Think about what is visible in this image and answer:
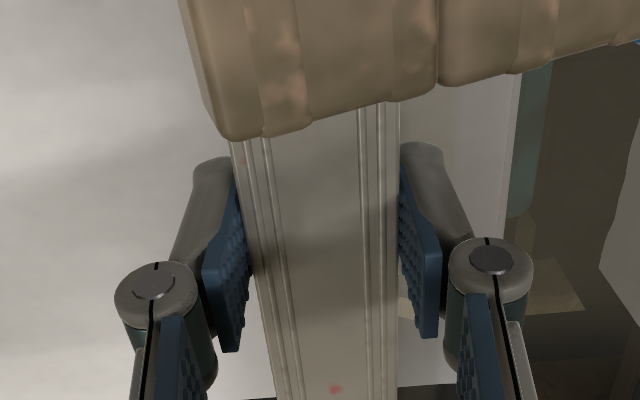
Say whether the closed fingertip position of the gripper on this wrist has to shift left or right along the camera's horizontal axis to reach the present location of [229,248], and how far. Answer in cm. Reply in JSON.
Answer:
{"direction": "left", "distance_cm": 1.9}

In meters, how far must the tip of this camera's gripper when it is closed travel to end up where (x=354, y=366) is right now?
0.05

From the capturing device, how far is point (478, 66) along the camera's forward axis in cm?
9.1

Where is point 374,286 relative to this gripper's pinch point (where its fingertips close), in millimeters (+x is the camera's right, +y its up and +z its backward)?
(13, -16, -3)

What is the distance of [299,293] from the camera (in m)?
0.14

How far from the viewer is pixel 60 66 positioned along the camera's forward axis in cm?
18.1

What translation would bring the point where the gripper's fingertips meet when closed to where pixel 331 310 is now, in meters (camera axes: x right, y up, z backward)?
(0.003, -0.023, -0.007)

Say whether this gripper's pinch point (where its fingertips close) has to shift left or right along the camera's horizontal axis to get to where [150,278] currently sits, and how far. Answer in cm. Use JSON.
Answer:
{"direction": "left", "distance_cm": 3.2}

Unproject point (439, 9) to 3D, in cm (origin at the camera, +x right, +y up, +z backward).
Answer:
(1.8, 2.9, -8.5)

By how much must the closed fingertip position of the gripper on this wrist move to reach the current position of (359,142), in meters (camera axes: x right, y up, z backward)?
(0.008, 0.017, 0.021)

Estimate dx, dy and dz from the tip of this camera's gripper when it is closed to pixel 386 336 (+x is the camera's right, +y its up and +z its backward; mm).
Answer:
(17, -31, -13)

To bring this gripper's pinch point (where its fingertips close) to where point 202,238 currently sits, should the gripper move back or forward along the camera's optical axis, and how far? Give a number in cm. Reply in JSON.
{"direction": "back", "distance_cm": 2.3}

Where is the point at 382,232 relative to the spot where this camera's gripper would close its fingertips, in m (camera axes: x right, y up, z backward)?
(0.014, -0.002, 0.008)

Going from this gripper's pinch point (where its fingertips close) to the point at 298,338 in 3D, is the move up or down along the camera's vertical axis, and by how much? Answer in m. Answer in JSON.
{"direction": "down", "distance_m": 0.032}

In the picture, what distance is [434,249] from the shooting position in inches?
4.18

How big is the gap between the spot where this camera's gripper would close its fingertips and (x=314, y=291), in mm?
18

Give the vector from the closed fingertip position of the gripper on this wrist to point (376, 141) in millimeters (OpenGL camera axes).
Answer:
(11, 17, 21)

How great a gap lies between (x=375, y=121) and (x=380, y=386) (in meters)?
0.09
